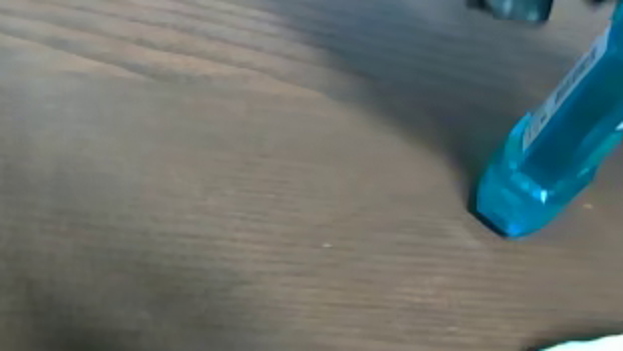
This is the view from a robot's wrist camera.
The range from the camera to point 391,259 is 26.1 cm.
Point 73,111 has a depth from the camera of 25.7 cm.
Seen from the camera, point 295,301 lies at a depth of 23.5 cm.
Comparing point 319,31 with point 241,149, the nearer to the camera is point 241,149.
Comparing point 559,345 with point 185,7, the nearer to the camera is point 559,345.
